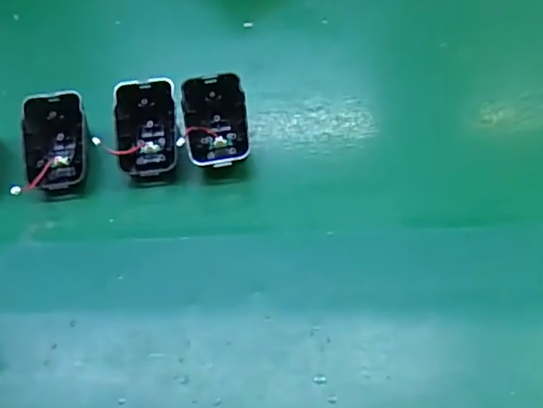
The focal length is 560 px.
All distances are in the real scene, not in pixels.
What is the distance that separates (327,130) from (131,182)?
0.149 meters

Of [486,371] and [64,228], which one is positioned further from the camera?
[64,228]

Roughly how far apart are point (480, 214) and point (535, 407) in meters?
0.125

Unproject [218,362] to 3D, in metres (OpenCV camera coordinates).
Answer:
(-0.030, 0.089, 0.316)

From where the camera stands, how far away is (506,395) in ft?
0.957

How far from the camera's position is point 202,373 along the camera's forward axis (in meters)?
0.314

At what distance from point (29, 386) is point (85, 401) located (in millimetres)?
37

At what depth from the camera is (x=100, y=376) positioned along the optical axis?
0.317 metres

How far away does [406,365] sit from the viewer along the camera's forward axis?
1.005 feet

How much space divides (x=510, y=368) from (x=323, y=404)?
101 mm

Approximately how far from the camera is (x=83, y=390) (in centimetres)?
31.3

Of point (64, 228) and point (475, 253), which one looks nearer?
point (475, 253)

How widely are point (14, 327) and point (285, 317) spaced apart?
6.48 inches

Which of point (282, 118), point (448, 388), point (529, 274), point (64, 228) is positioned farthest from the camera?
point (282, 118)

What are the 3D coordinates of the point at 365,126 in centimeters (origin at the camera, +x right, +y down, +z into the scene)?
(7.0, -5.8, 42.0)

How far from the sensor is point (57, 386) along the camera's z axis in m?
0.316

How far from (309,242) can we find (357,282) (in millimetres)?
41

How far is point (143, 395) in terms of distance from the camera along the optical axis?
1.012 feet

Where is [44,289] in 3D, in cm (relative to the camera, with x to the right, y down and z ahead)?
(-14.2, 5.4, 35.3)

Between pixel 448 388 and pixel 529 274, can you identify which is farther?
pixel 529 274

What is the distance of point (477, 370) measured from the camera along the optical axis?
11.83 inches

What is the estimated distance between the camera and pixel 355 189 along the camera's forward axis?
1.249ft

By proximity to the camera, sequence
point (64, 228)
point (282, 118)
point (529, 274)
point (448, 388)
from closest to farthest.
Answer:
1. point (448, 388)
2. point (529, 274)
3. point (64, 228)
4. point (282, 118)
